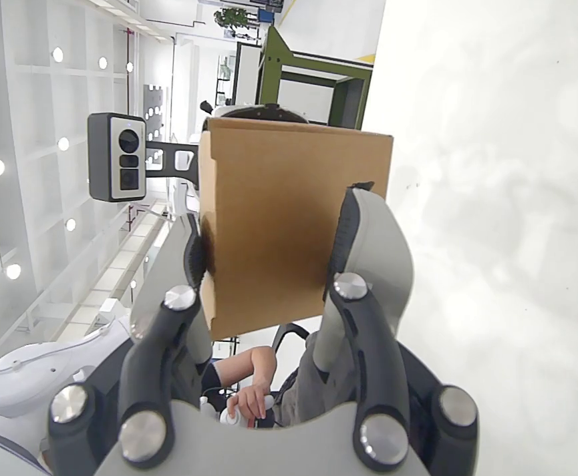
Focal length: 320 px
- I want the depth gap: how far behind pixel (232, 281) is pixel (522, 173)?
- 5.3 inches
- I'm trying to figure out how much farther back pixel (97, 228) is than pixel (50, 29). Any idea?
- 68.1 inches
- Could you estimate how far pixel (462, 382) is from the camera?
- 12.8 inches
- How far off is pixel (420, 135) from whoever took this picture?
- 15.4 inches
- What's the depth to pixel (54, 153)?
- 166.5 inches
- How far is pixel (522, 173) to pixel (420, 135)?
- 6.2 inches
